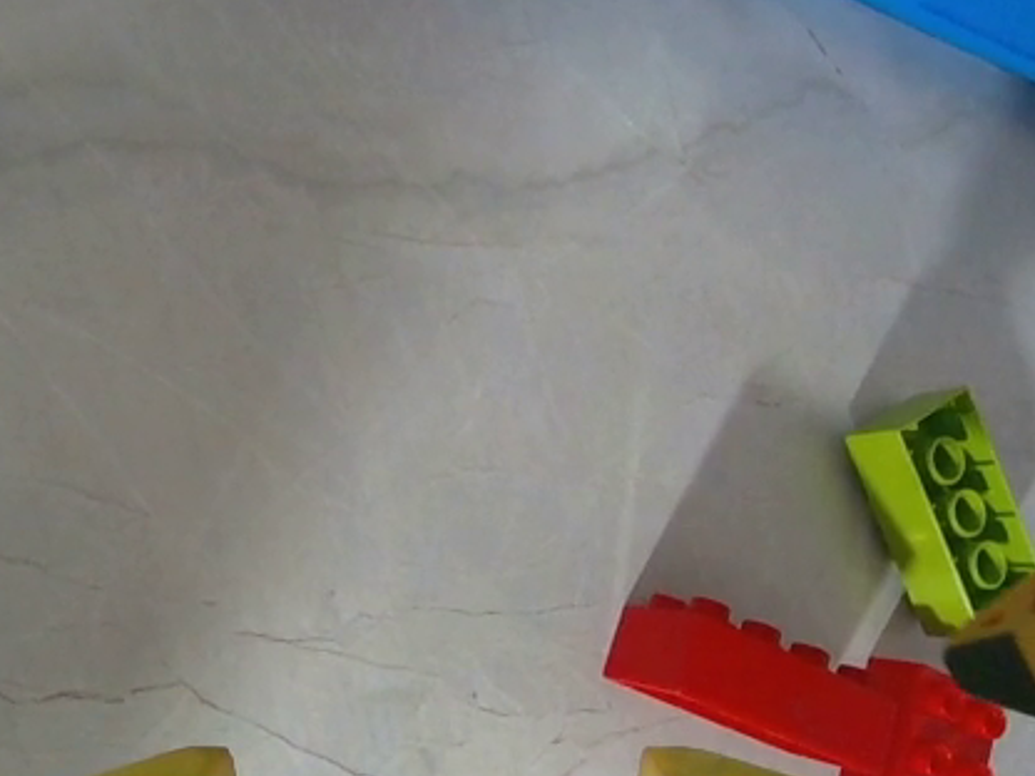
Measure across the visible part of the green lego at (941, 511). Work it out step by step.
True span ≈ 3.8 cm
Edge pixels: (885, 536), (1007, 484)
Span in pixels = √((1007 − 885)² + (536 − 484)²) = 133 px
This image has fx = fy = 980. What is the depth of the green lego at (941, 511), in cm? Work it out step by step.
Distance from the camera = focal length × true span ÷ span in pixels = 980 × 3.8 ÷ 133 = 28.0 cm
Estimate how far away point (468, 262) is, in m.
0.24
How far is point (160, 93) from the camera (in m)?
0.22
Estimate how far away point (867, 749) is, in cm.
23.3
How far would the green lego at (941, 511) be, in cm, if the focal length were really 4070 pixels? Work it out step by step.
Distance from the camera = focal length × true span ÷ span in pixels = 4070 × 3.8 ÷ 133 = 116.3 cm
